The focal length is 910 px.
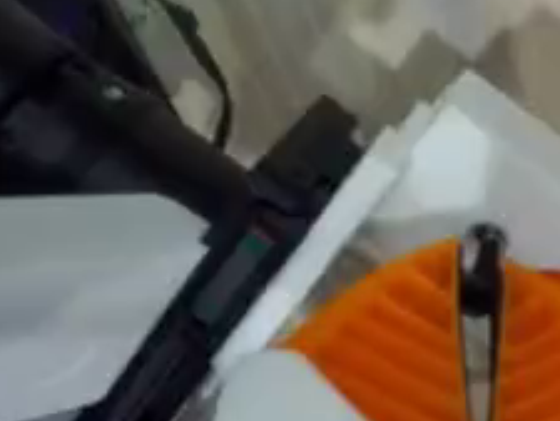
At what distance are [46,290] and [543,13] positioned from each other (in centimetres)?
24.8

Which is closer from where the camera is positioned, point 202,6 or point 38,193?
point 38,193

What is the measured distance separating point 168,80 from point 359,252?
232 mm

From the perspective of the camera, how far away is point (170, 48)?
423 millimetres

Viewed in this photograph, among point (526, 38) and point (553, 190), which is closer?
point (553, 190)

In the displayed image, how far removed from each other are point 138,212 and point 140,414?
0.214ft

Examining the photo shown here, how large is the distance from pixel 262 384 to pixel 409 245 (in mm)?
62

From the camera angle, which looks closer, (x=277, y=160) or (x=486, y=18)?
(x=277, y=160)

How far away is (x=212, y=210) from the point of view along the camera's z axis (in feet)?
0.73

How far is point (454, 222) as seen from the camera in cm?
20.5

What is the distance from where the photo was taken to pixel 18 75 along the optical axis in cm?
23.2

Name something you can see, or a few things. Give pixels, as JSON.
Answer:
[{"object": "thin dark pin", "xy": [484, 330]}]

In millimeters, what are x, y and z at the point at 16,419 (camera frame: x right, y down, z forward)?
(-58, 47, 218)

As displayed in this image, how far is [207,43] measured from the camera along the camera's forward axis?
0.41 metres

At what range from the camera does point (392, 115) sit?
1.305 ft

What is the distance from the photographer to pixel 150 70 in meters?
0.43

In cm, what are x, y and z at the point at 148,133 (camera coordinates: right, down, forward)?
(-3.1, -1.9, 23.5)

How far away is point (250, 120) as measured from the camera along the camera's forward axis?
42.2 cm
